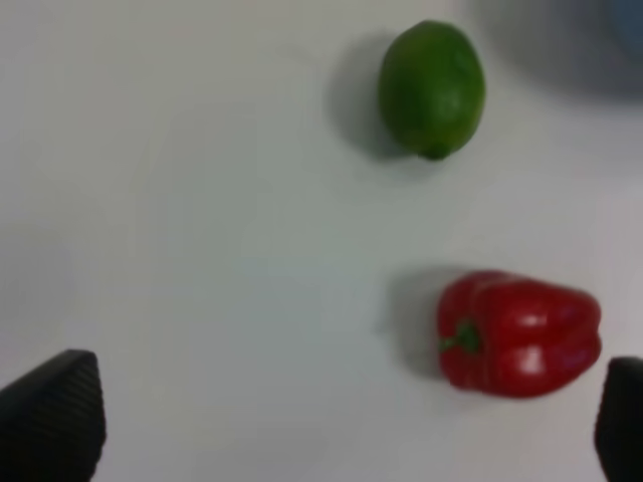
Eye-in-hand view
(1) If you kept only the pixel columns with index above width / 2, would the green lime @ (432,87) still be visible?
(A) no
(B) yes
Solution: (B)
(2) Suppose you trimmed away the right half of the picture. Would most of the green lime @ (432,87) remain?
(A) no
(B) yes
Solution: (A)
